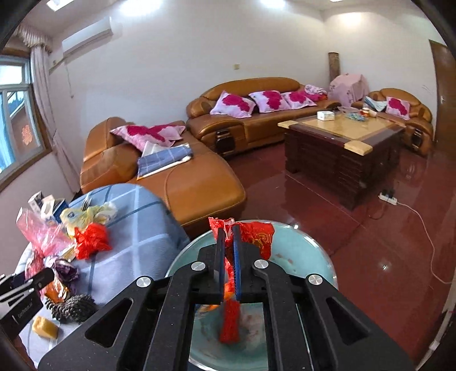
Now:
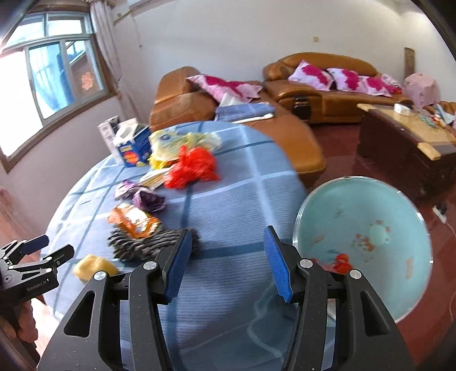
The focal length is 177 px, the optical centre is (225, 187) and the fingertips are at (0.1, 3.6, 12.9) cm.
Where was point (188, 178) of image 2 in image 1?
[89, 250]
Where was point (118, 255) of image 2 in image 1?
[54, 315]
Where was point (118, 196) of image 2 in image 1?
[47, 268]
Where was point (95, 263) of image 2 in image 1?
[41, 321]
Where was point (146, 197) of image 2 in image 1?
[60, 271]
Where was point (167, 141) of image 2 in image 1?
[73, 218]
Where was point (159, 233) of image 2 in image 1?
[68, 298]
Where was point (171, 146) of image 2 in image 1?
[77, 222]
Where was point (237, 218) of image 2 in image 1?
[118, 283]
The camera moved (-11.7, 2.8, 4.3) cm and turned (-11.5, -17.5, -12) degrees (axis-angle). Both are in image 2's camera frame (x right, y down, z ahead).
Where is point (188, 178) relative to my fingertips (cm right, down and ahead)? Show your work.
In image 1: (89, 250)
Lens distortion: too large to triangulate
Depth ≈ 27.3 cm
Right of the camera = (x - centre x) · depth / focal length = (188 - 225) · 27.3 / 177 = -5.7 cm
Down from the camera = (y - centre y) · depth / focal length = (178 - 187) · 27.3 / 177 = -1.4 cm
From the fingertips = (right, down, depth) - fingertips = (-5.7, -1.4, 27.3) - (0.1, 3.6, 12.9) = (-5.8, -5.0, 14.4) cm
Between the fingers? no
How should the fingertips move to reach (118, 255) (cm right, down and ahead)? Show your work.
In image 1: (54, 315)
Lens distortion: too large to triangulate
Depth ≈ 17.7 cm
Right of the camera ≈ -13.1 cm
Down from the camera ≈ 8.4 cm
From the fingertips = (right, down, depth) - fingertips = (-13.1, 8.4, 17.7) - (0.1, 3.6, 12.9) = (-13.2, 4.8, 4.8) cm
Between the fingers? no
